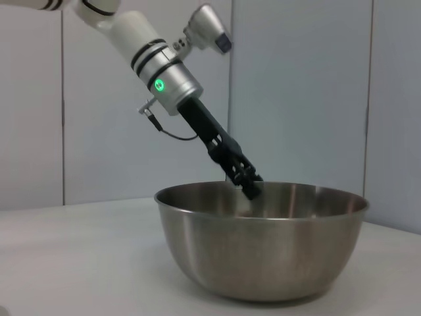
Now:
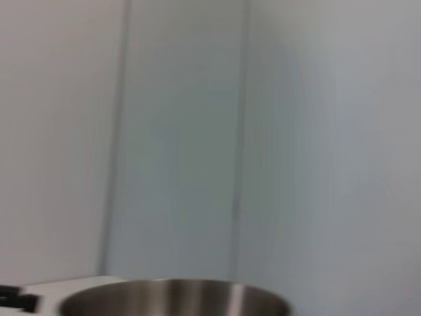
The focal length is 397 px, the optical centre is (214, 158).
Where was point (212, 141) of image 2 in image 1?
[325, 55]
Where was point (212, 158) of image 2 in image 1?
[324, 73]
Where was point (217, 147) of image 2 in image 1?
[330, 61]
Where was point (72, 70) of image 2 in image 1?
out of view
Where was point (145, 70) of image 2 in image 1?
out of view
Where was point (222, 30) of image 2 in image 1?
out of view
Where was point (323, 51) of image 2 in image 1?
out of view
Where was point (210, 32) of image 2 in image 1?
out of view
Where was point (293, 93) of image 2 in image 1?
out of view
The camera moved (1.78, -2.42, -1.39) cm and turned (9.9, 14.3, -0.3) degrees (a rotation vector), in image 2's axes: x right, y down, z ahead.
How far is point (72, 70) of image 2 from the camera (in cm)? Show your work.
Match in image 1: out of view, so can't triangulate
Depth ≈ 81.2 cm
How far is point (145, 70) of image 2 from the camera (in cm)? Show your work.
Match in image 1: out of view, so can't triangulate
Depth ≈ 91.6 cm
